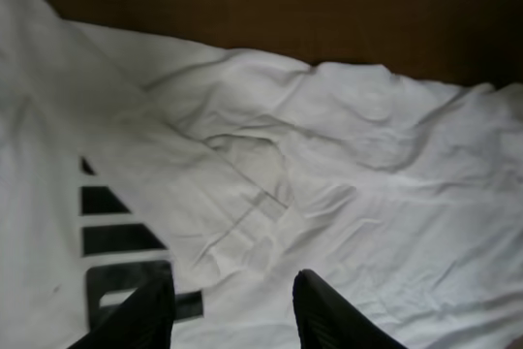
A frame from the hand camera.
### how far is the hand from the white cloth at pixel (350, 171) at the finger tips
roughly 0.239 meters

